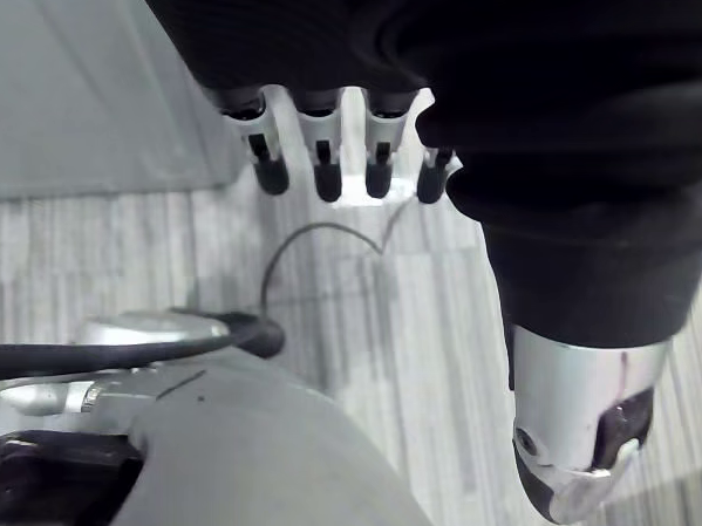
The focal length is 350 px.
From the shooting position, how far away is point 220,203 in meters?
0.62

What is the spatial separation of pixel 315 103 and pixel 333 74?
4.4cm

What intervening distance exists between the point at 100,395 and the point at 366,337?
478 mm

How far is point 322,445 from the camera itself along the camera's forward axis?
0.581 feet

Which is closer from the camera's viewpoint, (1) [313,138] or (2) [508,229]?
(2) [508,229]

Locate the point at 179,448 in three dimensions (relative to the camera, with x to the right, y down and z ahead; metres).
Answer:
(-0.076, 0.082, 0.158)

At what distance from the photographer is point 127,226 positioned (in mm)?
586

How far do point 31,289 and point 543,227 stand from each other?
0.70 metres

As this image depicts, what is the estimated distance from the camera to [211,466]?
0.16 m

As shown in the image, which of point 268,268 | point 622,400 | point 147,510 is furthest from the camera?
point 268,268

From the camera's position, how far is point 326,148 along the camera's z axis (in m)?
0.17

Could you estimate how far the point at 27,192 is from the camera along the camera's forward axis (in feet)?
1.83

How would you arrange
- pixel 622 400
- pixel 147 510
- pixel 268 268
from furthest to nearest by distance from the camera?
pixel 268 268
pixel 147 510
pixel 622 400

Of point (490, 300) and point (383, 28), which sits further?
point (490, 300)

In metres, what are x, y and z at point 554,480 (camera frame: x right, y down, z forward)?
(0.057, 0.061, 0.099)

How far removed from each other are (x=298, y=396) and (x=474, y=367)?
576 millimetres

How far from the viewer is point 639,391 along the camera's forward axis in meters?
0.08

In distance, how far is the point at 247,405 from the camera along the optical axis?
0.637ft

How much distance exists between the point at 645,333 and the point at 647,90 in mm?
49

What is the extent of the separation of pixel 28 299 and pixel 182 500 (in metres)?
0.58

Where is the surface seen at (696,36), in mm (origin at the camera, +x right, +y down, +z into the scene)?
(44, -29, 44)

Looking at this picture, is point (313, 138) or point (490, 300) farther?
point (490, 300)

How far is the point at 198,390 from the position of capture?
210 mm
